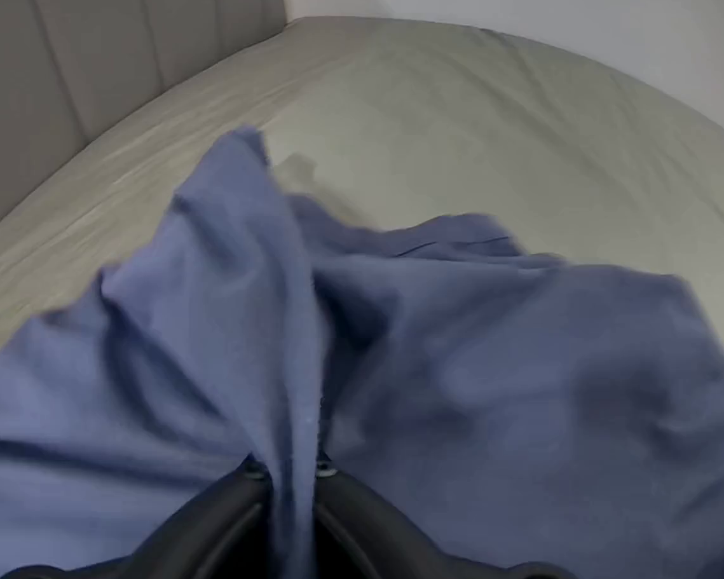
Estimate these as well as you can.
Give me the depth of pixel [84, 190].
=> 30.1 cm.
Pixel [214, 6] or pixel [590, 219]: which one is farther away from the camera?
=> Pixel [214, 6].
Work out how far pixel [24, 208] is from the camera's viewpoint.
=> 24.2 cm.
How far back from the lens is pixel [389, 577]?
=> 5.4 cm.
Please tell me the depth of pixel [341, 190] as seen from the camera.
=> 27.8 cm.
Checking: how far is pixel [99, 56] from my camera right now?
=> 27.4 cm.
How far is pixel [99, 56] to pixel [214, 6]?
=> 25.2 cm.
